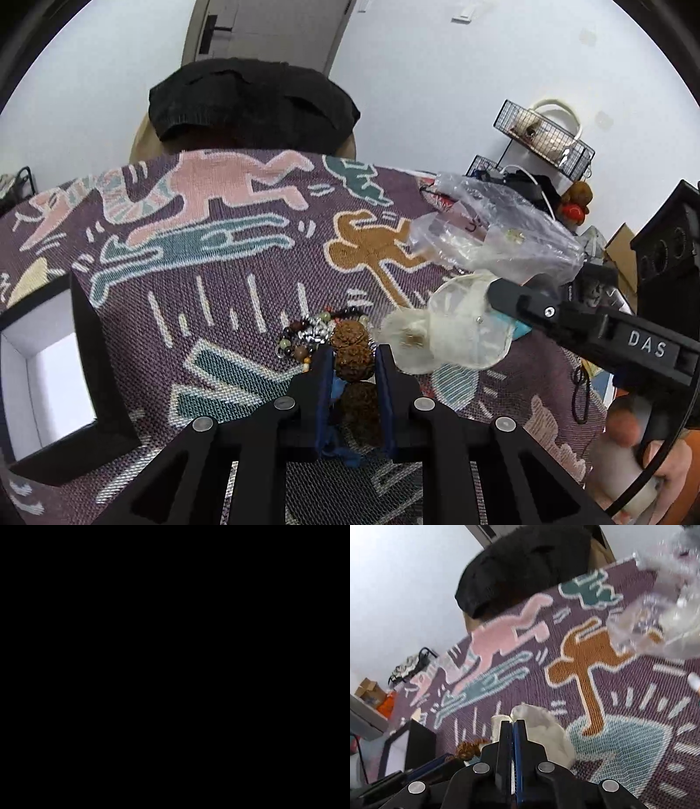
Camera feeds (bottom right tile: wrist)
1. Which lies at a shorter distance from the camera: the brown beads at (470,748) or pixel (583,592)?
brown beads at (470,748)
2. Give me the range from the camera to pixel (571,542). (in centimeters) Leave out the unit.
47.8
3. Which is the far one, pixel (657,678) or pixel (536,608)?
pixel (536,608)
4. Estimate the real-world distance between the pouch at (550,738) and the brown beads at (470,748). (in centimeters) Leave out the unit.
7.8
